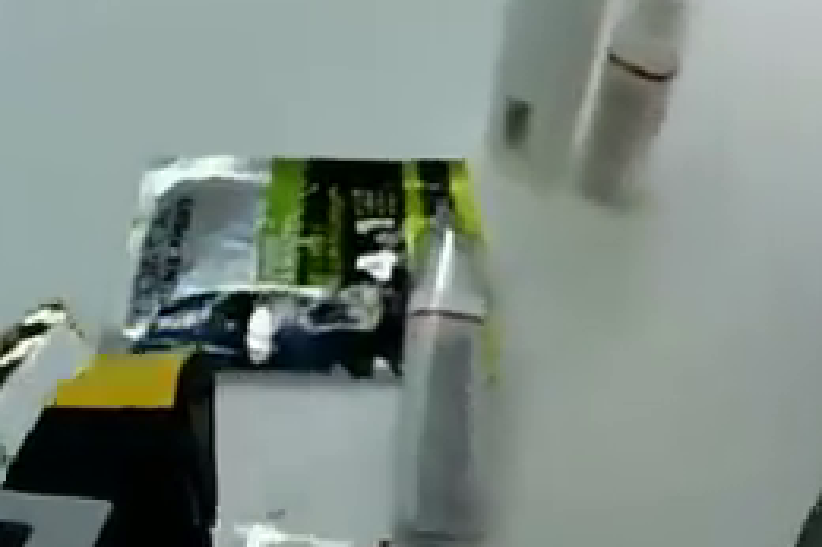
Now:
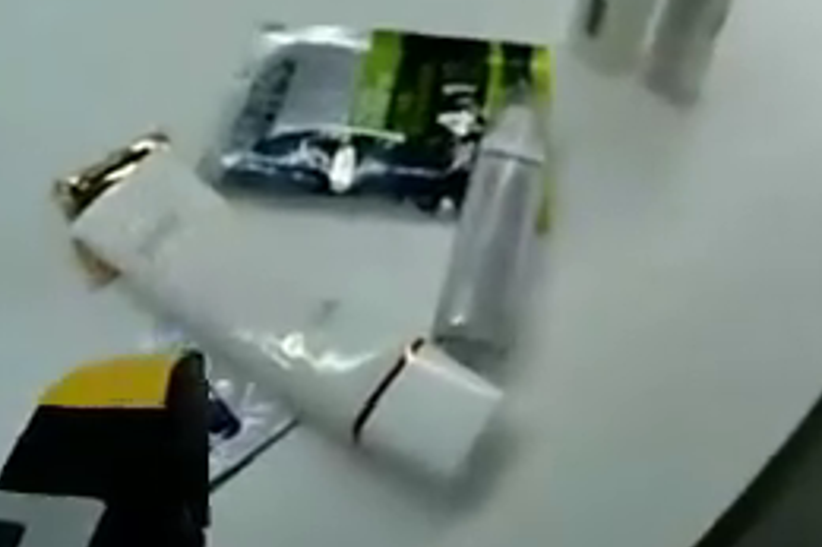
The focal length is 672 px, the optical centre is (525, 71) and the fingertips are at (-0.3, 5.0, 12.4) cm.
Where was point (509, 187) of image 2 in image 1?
[449, 353]
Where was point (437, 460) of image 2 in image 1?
out of view
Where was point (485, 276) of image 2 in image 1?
[438, 462]
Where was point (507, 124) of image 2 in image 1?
[436, 272]
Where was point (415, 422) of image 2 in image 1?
out of view
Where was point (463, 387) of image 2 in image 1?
out of view
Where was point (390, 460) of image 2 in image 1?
out of view
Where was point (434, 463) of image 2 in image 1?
out of view
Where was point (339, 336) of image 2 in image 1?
[299, 530]
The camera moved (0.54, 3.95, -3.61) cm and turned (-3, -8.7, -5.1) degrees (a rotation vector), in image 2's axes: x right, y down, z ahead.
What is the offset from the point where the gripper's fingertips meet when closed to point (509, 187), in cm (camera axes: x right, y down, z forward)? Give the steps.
In image 1: (449, 353)
Lens distortion: too large to triangulate
Depth by eye ≈ 25.8 cm
Right of the camera = (x − centre x) × depth / focal length = (509 − 525) × 25.8 / 672 = -0.6 cm
Down from the camera = (y − centre y) × depth / focal length = (187 − 71) × 25.8 / 672 = 4.5 cm
From the fingertips = (right, down, depth) − fingertips = (-0.6, 4.5, 25.8) − (-0.3, 5.0, 12.4) = (-0.3, -0.5, 13.4) cm
If I closed now, would that point be between the fingertips? no
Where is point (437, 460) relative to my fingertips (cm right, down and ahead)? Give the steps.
In image 1: out of view, so can't triangulate
Depth by eye ≈ 18.2 cm
Right of the camera ≈ -2.7 cm
Down from the camera ≈ 12.1 cm
From the fingertips = (right, down, depth) − fingertips = (-2.7, 12.1, 18.2) − (-0.3, 5.0, 12.4) = (-2.4, 7.1, 5.8) cm
If I closed now, would that point be between the fingertips? no
